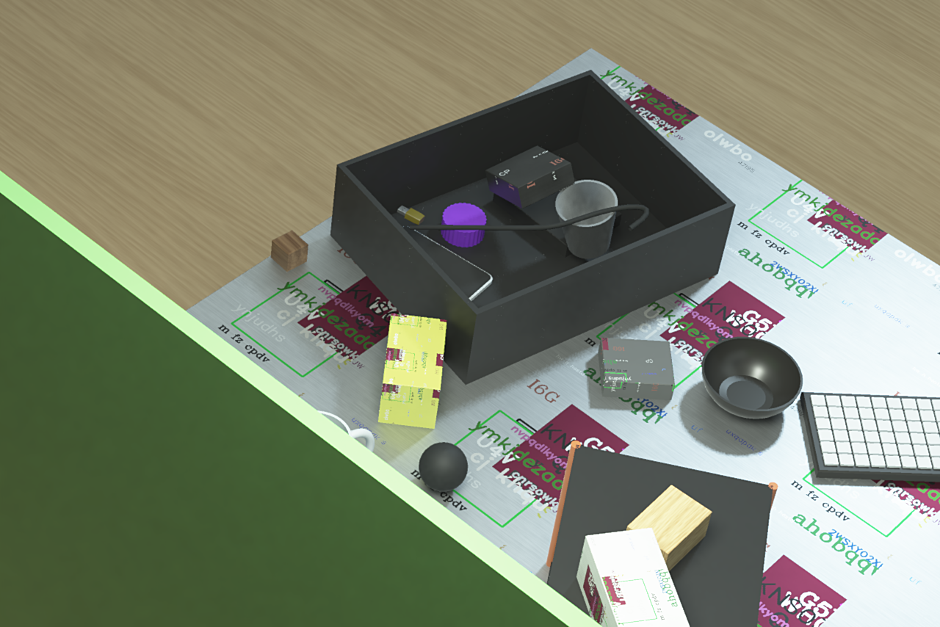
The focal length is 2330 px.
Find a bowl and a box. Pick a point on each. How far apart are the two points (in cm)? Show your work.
Bowl: pixel (751, 377), depth ≈ 286.6 cm
Box: pixel (413, 371), depth ≈ 272.0 cm
Difference in the image plane ≈ 41.2 cm
Depth difference = 286.6 - 272.0 = 14.6 cm
Distance = √(difference in the image plane² + depth difference²) = √(41.2² + 14.6²) = 43.7 cm
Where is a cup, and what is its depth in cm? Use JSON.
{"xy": [592, 229], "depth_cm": 289.2}
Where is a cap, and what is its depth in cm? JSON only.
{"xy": [463, 217], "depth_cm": 297.9}
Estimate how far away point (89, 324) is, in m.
2.250
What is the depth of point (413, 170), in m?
2.974
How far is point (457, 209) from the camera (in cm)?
298.8
